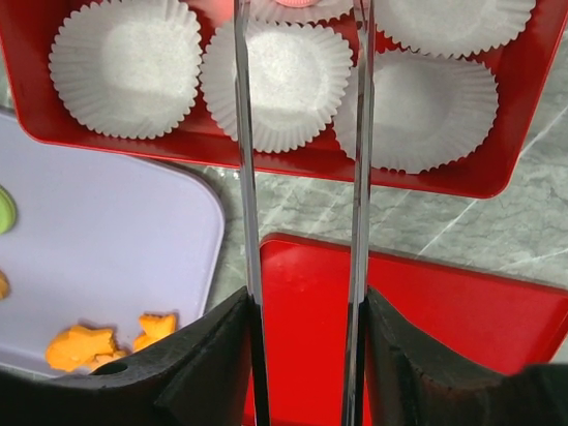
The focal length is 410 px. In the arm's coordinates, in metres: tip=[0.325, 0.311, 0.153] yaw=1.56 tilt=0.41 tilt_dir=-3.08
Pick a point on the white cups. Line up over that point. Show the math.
White cups: pixel (126, 67)
Where the gripper would land: (323, 181)
Error right in the picture ≈ -0.117 m
Error up in the picture ≈ 0.072 m
Picture right, in the arm's axes = (cos(yaw), sin(yaw)) = (cos(1.56), sin(1.56)) = (0.011, 1.000)
Picture up, in the arm's axes = (-sin(yaw), cos(yaw)) = (-1.000, 0.011)
Move = error right × picture right + error up × picture up = -0.117 × (0.011, 1.000) + 0.072 × (-1.000, 0.011) = (-0.073, -0.116) m
New position = tip + move = (0.325, 0.311) + (-0.073, -0.116) = (0.252, 0.195) m
Distance to move = √((-0.073)² + (-0.116)²) = 0.137 m
Lined up before the move (within 0.02 m)? 0.137 ≥ 0.02, so no
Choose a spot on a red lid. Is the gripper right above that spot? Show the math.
Red lid: pixel (449, 321)
Where the gripper would land: (323, 181)
Error right in the picture ≈ 0.100 m
Error up in the picture ≈ -0.115 m
Picture right, in the arm's axes = (cos(yaw), sin(yaw)) = (cos(1.56), sin(1.56)) = (0.011, 1.000)
Picture up, in the arm's axes = (-sin(yaw), cos(yaw)) = (-1.000, 0.011)
Move = error right × picture right + error up × picture up = 0.100 × (0.011, 1.000) + (-0.115) × (-1.000, 0.011) = (0.116, 0.099) m
New position = tip + move = (0.325, 0.311) + (0.116, 0.099) = (0.441, 0.410) m
Distance to move = √(0.116² + 0.099²) = 0.153 m
Lined up (within 0.02 m)? 0.153 ≥ 0.02, so no
